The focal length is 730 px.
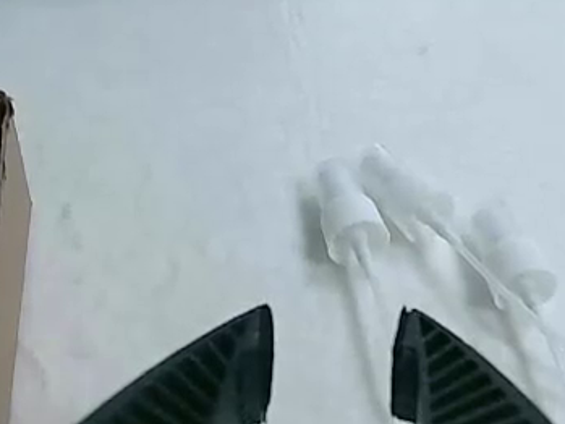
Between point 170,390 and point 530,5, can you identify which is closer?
point 170,390

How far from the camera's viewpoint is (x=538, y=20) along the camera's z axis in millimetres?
464

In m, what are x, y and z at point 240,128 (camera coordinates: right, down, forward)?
(-0.021, -0.042, 0.370)

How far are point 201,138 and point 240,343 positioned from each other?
0.815 feet

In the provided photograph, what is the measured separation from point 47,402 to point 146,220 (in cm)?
9.1

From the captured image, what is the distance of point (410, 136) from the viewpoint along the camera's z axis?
0.375 m

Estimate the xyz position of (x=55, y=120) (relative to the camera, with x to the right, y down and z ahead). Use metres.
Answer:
(-0.112, -0.045, 0.366)

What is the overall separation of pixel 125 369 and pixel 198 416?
17.4 centimetres

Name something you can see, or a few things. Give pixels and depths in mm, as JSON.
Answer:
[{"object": "loose spray tops", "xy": [408, 186], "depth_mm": 331}]

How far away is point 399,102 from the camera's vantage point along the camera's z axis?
1.295 feet

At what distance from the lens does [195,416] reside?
0.340 feet

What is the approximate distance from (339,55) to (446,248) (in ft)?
0.502

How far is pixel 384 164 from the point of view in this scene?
34.3cm

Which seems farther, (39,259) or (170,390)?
(39,259)

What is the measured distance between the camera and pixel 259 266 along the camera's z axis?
30.7 centimetres

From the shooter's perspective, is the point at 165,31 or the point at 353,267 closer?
the point at 353,267

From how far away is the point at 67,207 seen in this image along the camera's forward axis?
325mm

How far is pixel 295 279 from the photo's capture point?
30.4 cm
